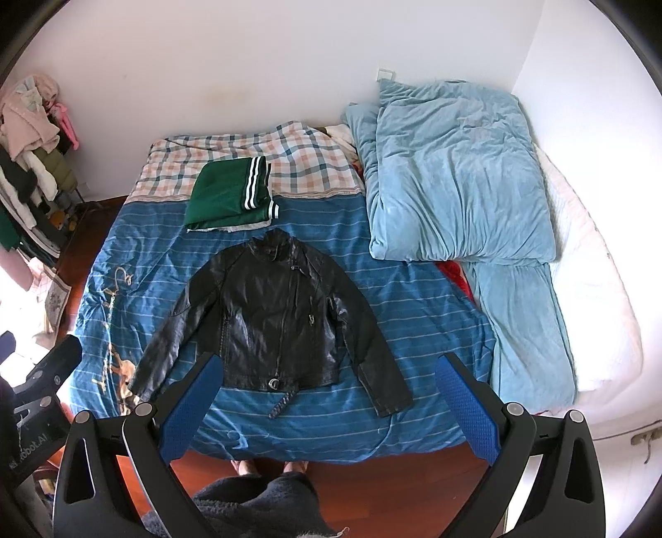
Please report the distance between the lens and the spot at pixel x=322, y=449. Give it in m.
0.527 m.

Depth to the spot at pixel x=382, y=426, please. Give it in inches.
22.1 in.

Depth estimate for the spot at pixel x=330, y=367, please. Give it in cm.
63.4 cm.

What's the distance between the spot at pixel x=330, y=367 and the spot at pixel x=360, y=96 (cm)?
117.8 cm.

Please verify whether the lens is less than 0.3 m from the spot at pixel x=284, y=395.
No.

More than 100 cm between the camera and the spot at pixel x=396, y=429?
No.

